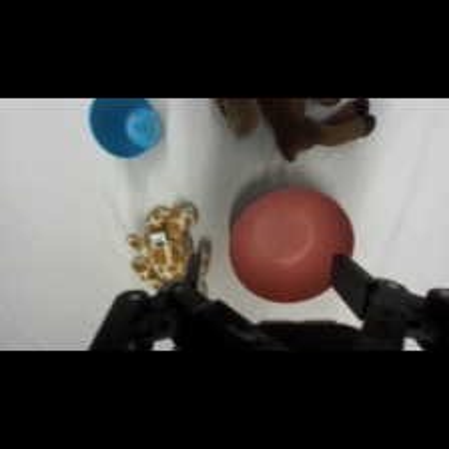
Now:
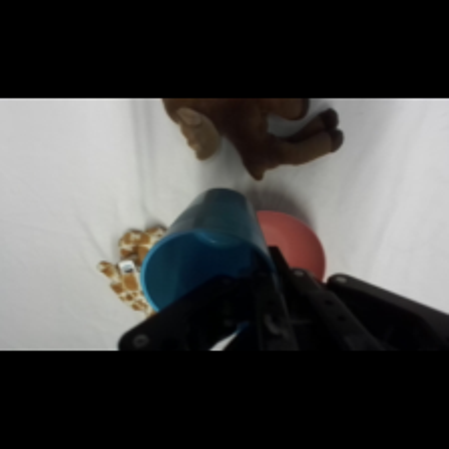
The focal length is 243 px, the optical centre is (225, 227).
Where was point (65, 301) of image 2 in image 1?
[80, 280]
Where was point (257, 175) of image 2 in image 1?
[290, 156]
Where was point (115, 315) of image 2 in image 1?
hidden
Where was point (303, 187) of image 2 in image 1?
[330, 172]
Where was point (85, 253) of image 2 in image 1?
[108, 229]
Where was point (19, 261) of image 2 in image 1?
[38, 235]
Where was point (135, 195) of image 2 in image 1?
[166, 172]
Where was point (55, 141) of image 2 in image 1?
hidden
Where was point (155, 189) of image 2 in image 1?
[187, 167]
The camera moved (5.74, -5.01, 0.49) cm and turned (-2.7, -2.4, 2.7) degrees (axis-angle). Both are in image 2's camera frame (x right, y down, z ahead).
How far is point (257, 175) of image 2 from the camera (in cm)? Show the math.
In image 1: (290, 156)
Lens distortion: small
With the camera's turn undone = (290, 156) rotated by (2.7, 2.4, -2.7) degrees = (298, 139)
Disparity in x = 298 - 257 = 41 px
Pixels from centre = 298 - 225 = 73 px
Depth = (focal length · move right - pixels from centre · move ahead) / disparity = (243 · 5.74 - 73 · 0.49) / 41 = (1394.82 - 35.77) / 41 = 1359.05 / 41 = 33.1 cm
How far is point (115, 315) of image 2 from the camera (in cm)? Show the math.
In image 1: hidden, so can't triangulate
Estimated depth ≈ 44.9 cm
